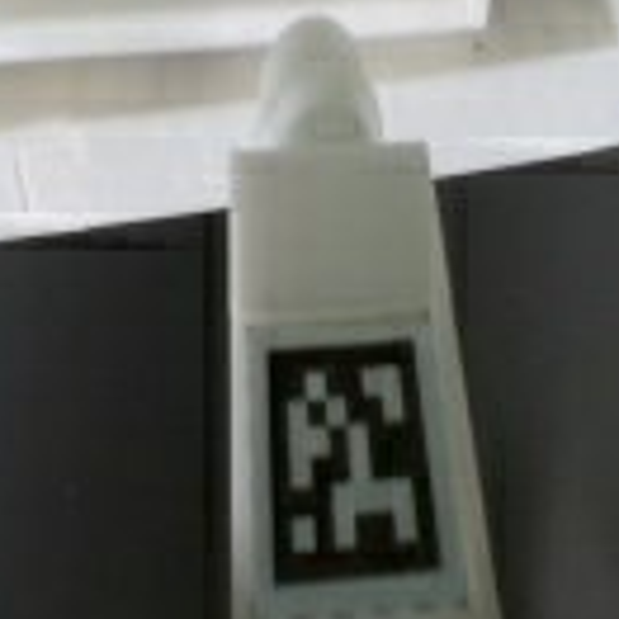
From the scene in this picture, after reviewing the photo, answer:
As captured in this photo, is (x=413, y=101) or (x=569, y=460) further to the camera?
(x=569, y=460)

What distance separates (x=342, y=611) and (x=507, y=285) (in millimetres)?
220

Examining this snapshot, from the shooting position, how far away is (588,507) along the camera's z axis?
34.0cm

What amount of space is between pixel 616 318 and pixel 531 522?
0.07 m

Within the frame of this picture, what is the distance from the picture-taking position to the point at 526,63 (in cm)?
21.0

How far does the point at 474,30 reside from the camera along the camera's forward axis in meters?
0.21

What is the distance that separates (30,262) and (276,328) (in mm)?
191

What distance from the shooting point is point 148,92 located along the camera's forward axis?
0.20 meters

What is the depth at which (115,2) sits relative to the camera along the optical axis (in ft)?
0.63

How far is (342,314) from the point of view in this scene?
88mm

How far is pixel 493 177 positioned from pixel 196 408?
12.2cm

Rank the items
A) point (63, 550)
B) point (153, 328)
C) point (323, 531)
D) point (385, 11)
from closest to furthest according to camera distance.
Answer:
point (323, 531)
point (385, 11)
point (153, 328)
point (63, 550)

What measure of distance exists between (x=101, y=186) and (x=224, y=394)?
90 mm

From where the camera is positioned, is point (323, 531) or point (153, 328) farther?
point (153, 328)

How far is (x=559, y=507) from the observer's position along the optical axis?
0.34m

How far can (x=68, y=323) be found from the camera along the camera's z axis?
0.877ft

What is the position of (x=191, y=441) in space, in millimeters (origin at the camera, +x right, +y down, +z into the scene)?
(-47, 30, 296)

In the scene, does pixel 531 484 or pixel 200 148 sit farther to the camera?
pixel 531 484

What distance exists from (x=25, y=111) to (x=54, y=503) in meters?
0.13

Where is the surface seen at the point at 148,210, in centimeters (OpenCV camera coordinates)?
(-4.6, -1.6, 21.5)

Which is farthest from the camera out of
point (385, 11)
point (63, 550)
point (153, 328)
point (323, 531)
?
point (63, 550)

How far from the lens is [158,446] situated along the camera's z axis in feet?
0.97

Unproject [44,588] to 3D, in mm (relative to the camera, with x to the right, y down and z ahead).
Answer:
(-113, 67, 322)
